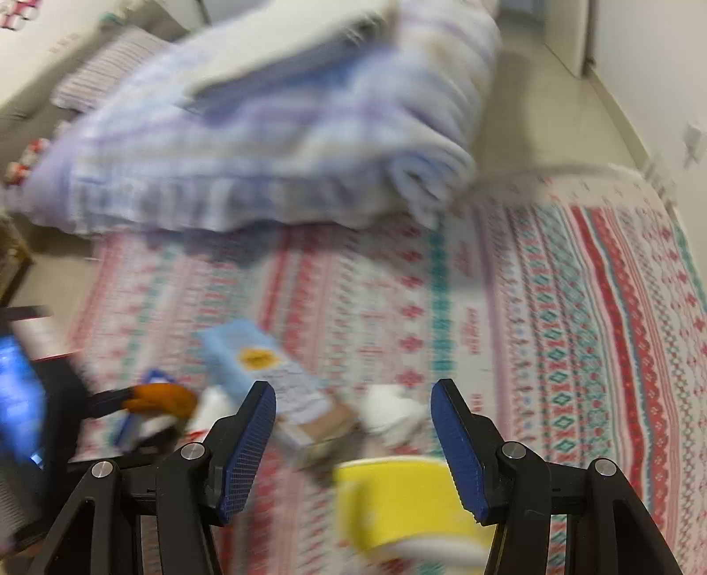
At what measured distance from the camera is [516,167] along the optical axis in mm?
330

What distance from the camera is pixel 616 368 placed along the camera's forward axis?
0.200 meters

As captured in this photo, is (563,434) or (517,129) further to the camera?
(517,129)

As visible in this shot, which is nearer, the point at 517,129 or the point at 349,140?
the point at 349,140

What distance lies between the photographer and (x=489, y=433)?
0.226 feet

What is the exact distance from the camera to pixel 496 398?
0.705 ft

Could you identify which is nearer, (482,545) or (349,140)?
(482,545)

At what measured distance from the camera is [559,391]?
0.206m

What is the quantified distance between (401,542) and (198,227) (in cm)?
31.7

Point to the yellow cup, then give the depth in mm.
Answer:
(398, 504), 147 mm

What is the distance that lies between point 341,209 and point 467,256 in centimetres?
12.0

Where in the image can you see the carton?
(274,376)

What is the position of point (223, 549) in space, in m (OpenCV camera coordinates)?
(-0.101, 0.190, 0.182)

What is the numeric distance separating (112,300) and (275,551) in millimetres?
348

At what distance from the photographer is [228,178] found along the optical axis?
0.273 meters

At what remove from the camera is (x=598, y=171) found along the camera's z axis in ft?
1.009

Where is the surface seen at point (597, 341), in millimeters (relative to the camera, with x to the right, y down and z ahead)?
(197, 35, 215)

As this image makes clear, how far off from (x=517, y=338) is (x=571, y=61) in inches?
78.10

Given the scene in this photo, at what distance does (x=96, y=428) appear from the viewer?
249mm
